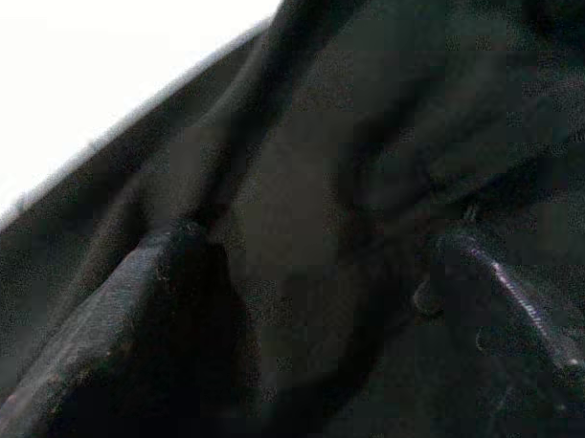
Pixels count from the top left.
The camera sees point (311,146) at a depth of 10.3 cm.
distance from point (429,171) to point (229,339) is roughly 6.3 cm
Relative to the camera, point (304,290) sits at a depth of 9.5 cm.
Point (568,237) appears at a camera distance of 9.3 cm.
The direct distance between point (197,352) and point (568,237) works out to 9.0 cm.
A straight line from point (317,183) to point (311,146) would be 1.1 cm long.
